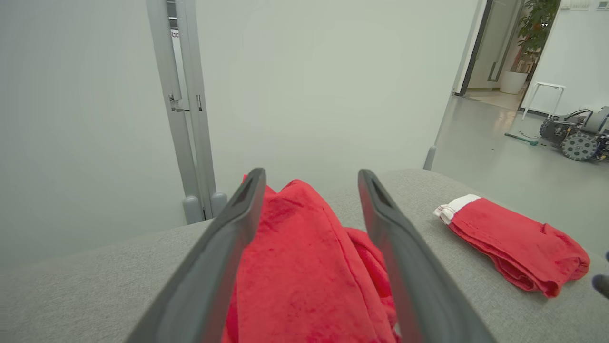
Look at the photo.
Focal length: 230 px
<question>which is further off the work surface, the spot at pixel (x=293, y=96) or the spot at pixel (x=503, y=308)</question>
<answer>the spot at pixel (x=293, y=96)</answer>
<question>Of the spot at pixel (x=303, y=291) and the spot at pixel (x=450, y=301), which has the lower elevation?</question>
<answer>the spot at pixel (x=303, y=291)</answer>
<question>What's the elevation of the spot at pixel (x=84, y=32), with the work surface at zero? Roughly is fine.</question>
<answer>0.26 meters</answer>
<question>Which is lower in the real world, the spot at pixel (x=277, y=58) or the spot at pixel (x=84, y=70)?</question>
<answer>the spot at pixel (x=84, y=70)</answer>
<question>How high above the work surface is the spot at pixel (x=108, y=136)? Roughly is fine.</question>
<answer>0.06 meters</answer>
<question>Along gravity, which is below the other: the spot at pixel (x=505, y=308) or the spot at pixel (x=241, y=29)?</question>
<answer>the spot at pixel (x=505, y=308)</answer>
